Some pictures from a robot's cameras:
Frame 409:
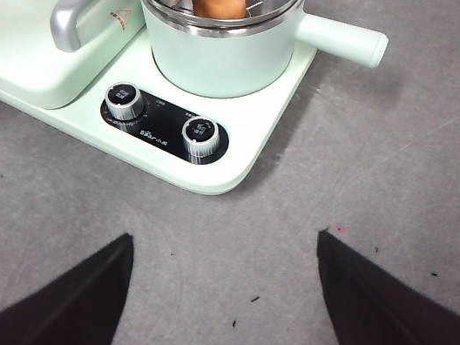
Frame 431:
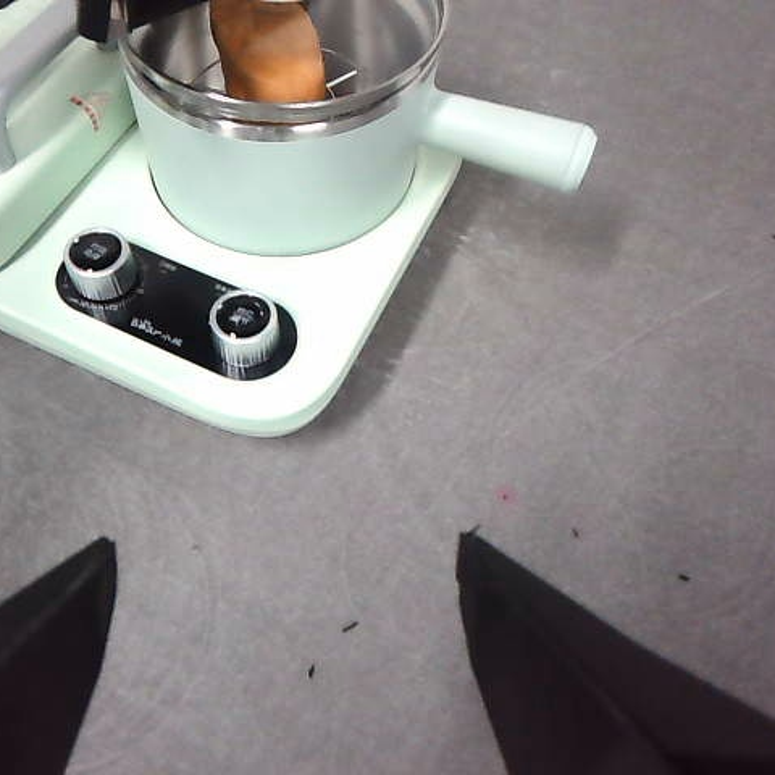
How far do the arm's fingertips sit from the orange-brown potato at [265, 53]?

It's 28.9 centimeters.

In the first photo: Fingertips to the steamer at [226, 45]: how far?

Around 24.3 centimeters to the steamer at [226, 45].

